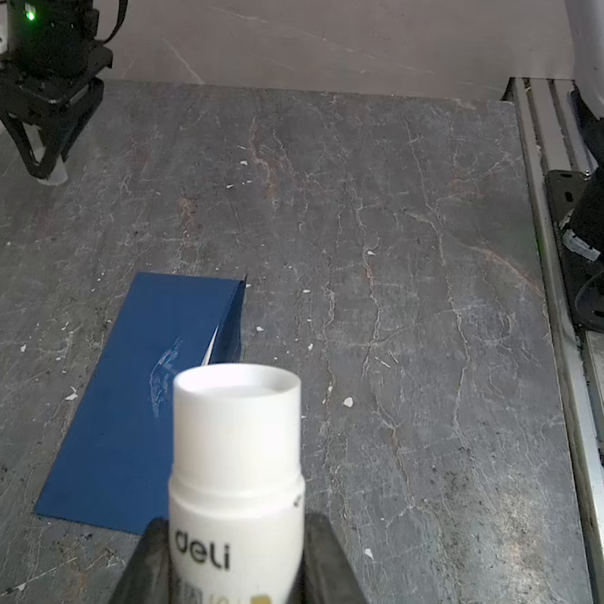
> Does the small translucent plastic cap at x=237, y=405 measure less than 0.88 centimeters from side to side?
No.
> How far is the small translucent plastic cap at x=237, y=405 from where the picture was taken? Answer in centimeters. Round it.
7 centimeters.
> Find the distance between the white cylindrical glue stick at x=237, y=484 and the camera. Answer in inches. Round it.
3 inches.
